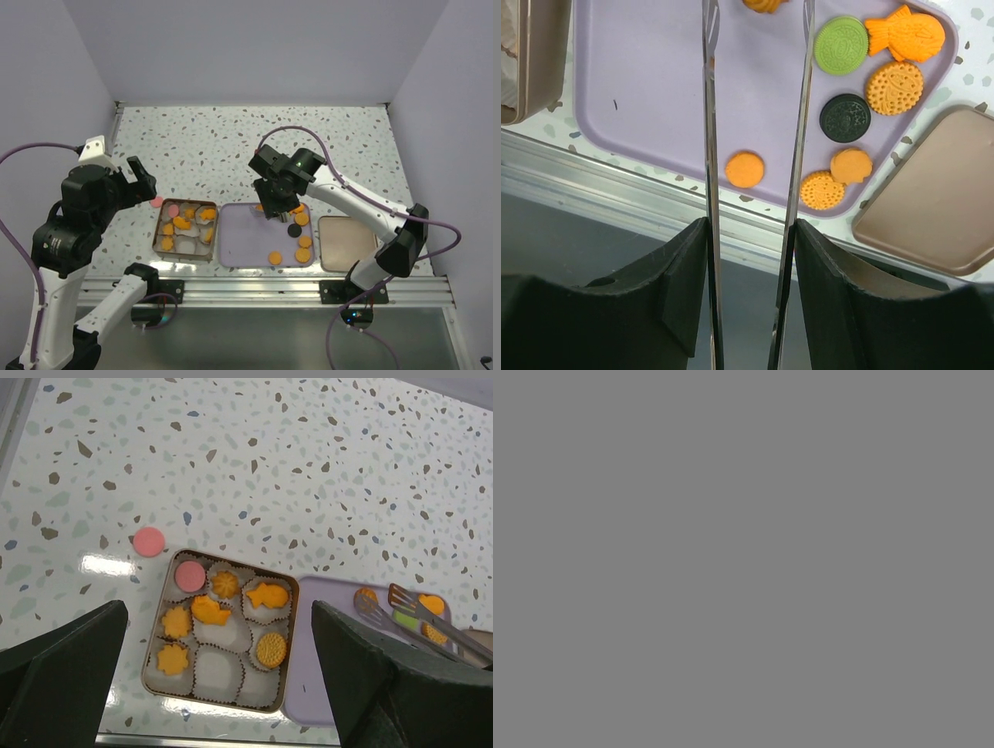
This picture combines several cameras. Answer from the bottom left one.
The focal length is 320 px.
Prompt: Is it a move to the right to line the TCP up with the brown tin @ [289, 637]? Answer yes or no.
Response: yes

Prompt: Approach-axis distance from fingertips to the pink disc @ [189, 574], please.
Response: about 19.7 cm

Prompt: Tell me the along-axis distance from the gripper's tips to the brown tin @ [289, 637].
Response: about 13.0 cm

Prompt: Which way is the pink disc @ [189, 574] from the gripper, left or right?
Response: left

